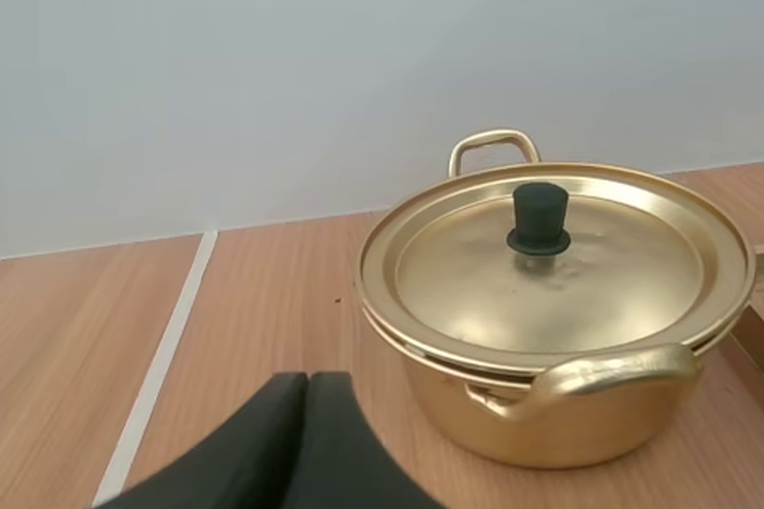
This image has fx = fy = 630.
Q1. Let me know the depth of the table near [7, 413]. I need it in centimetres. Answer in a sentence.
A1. The estimated depth of the table near [7, 413] from the camera is 34.3 cm.

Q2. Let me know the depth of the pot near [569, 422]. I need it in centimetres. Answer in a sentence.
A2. The estimated depth of the pot near [569, 422] from the camera is 23.4 cm.

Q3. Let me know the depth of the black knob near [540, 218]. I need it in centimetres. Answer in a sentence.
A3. The estimated depth of the black knob near [540, 218] from the camera is 26.7 cm.

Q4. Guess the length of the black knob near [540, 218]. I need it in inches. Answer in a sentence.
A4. The physical length of the black knob near [540, 218] comes to roughly 1.3 in.

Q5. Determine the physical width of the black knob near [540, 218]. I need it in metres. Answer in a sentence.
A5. A grasp on the black knob near [540, 218] requires a jaw opening of about 0.021 m.

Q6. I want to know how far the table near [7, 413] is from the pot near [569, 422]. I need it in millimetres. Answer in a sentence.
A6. A straight line from the table near [7, 413] to the pot near [569, 422] would be 299 mm long.

